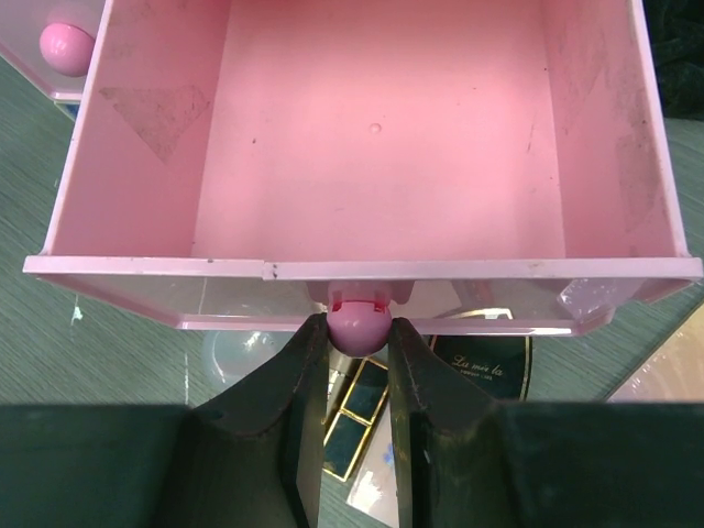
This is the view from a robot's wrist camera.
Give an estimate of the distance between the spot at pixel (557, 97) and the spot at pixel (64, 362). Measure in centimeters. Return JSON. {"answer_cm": 36.8}
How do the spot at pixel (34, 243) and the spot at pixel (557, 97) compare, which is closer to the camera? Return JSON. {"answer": "spot at pixel (557, 97)"}
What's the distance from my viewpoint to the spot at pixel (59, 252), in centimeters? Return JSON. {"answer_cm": 12.0}
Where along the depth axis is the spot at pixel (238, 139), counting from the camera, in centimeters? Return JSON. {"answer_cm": 20.0}
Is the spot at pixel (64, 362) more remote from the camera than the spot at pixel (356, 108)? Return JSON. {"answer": true}
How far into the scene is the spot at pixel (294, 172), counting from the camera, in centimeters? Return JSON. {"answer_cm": 19.2}
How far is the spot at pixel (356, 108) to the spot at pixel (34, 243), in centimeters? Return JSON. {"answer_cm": 32.8}
